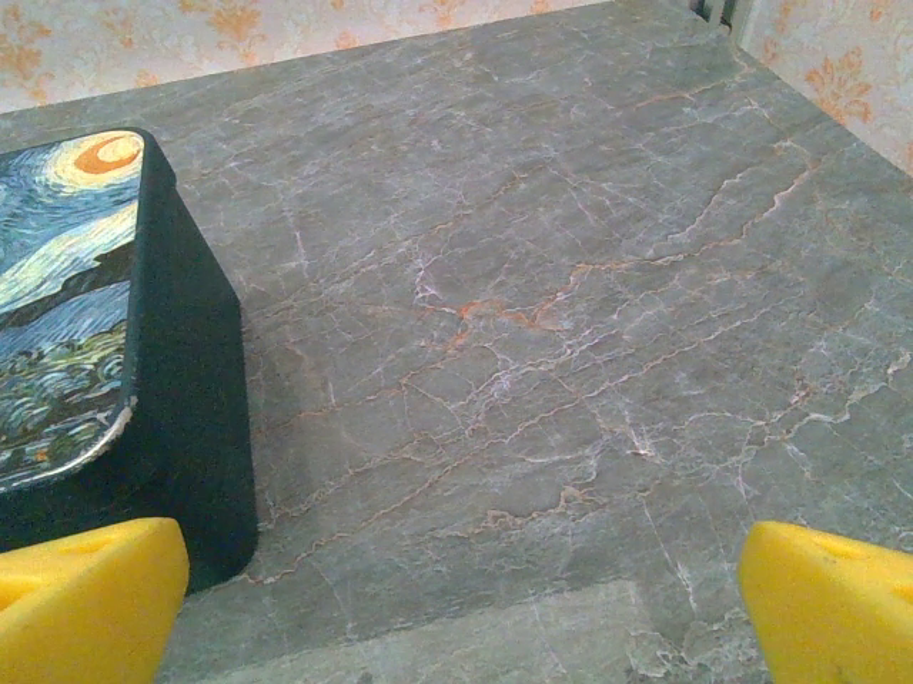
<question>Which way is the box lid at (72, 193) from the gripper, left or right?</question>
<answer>Left</answer>
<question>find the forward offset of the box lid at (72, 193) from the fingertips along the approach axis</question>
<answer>0.090 metres</answer>
